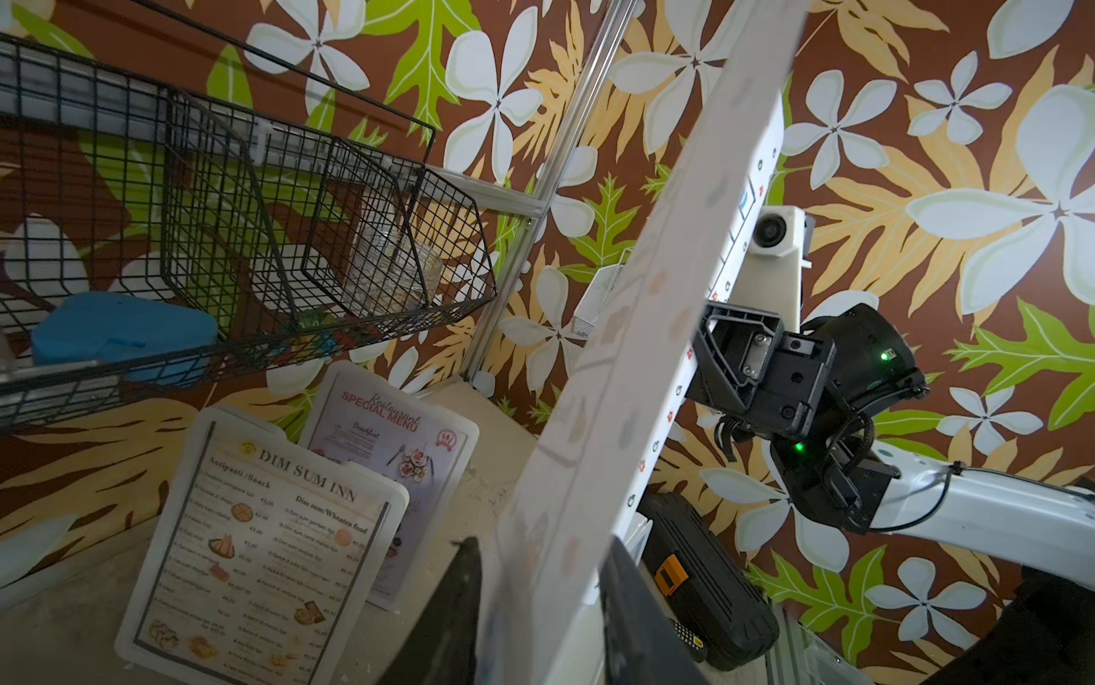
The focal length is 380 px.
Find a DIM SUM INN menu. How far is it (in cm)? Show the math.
Location: (275, 529)
Endpoints: (157, 527), (360, 610)
Span in pixels = sqrt((360 - 157)^2 + (610 - 527)^2) = 219 px
Physical span ≈ 16.7 cm
Depth = focal length * physical span / span in pixels = 380 * 16.7 / 219 = 29.0 cm
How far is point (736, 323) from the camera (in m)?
0.24
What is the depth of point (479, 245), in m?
0.69
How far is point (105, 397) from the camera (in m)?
0.19
